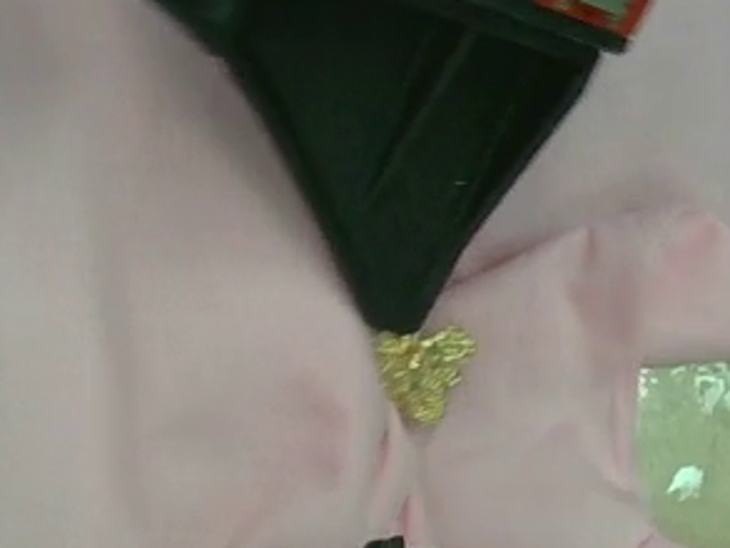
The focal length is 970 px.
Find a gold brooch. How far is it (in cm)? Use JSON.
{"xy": [419, 364], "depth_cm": 25.5}
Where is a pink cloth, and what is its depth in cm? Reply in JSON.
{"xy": [26, 437], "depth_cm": 24.0}
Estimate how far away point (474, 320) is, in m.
0.260
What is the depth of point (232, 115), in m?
0.251
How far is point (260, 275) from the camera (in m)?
0.251
